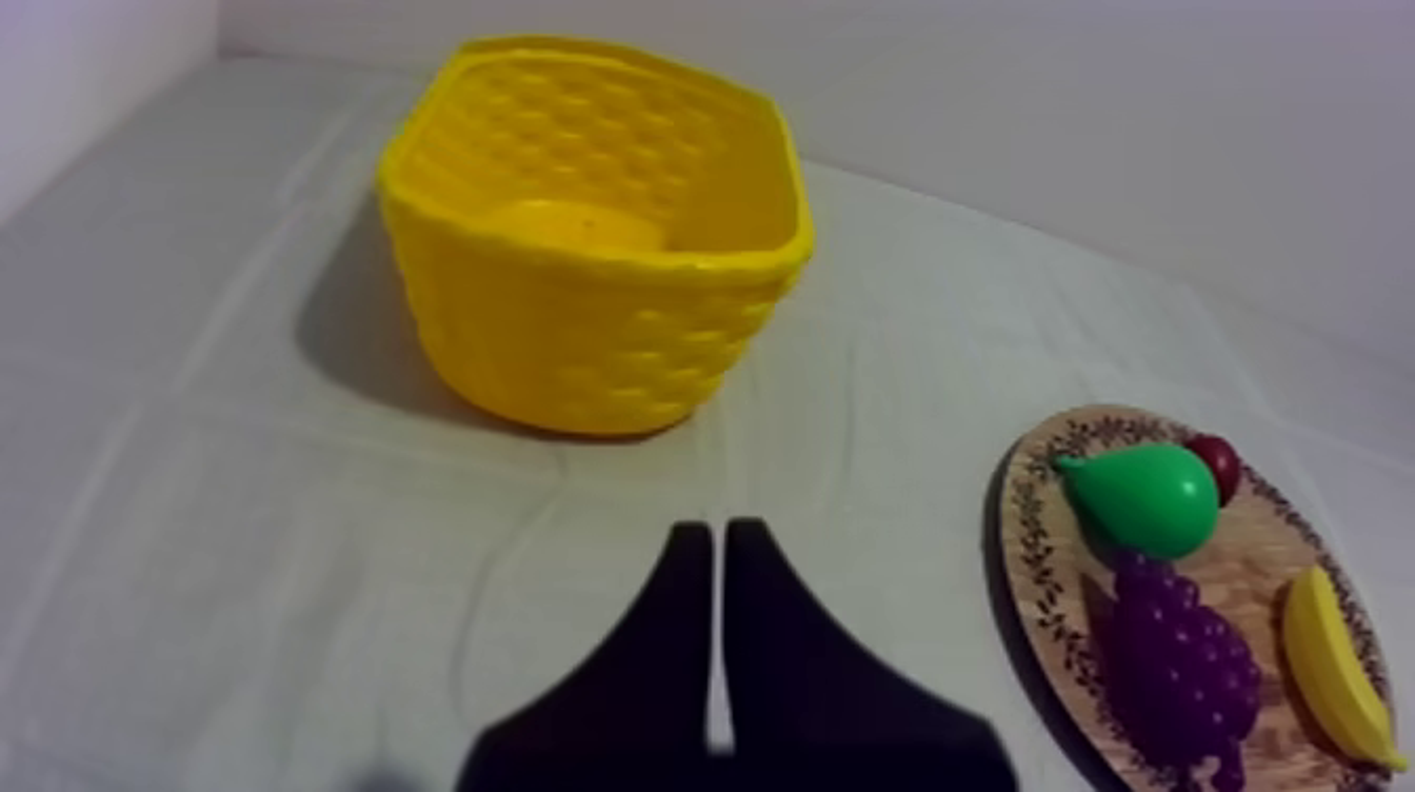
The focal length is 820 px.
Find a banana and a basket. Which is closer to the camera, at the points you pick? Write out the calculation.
Banana: pixel (1344, 702), depth ≈ 33.6 cm
Basket: pixel (592, 194), depth ≈ 54.5 cm
Compare the depths: 33.6 < 54.5
Closer to the camera: banana
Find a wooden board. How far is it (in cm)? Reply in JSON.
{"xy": [1264, 546], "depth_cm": 44.5}
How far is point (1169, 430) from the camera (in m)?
0.503
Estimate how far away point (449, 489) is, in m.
0.348
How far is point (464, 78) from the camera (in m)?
0.431
